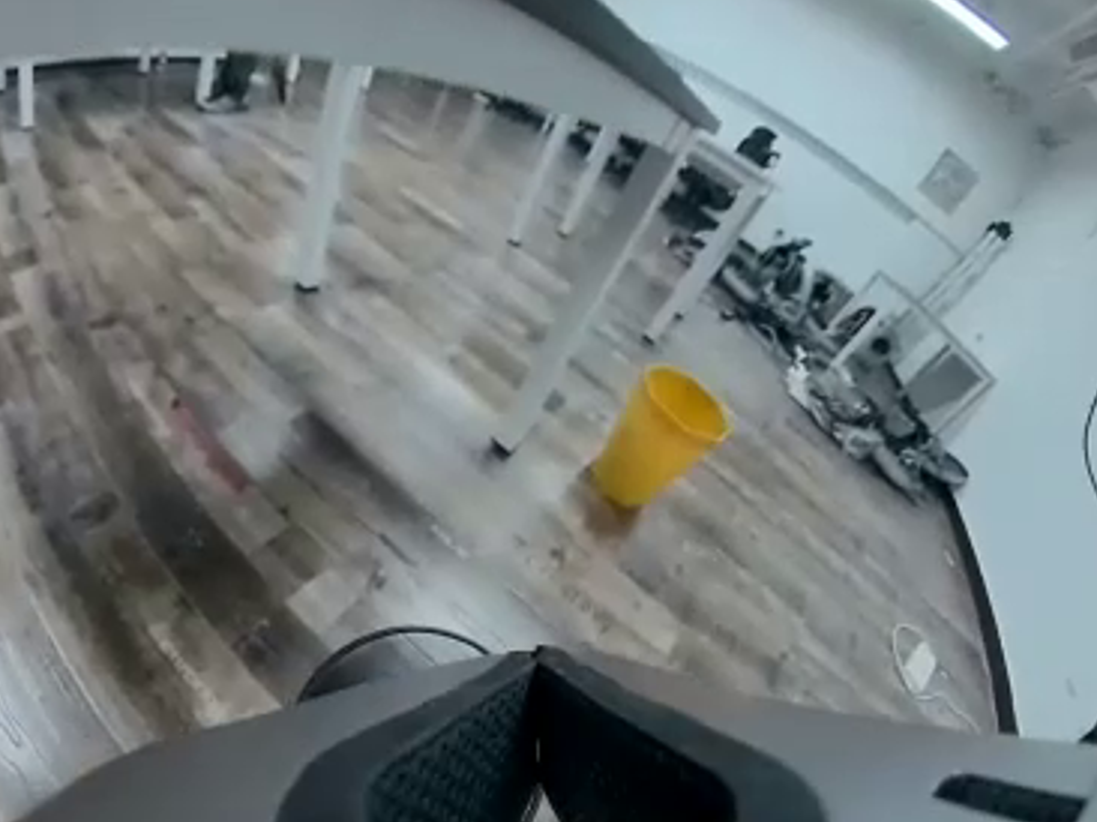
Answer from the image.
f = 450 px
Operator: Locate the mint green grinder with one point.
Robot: I don't see a mint green grinder.
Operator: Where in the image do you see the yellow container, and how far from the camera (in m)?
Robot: (657, 436), 0.926 metres
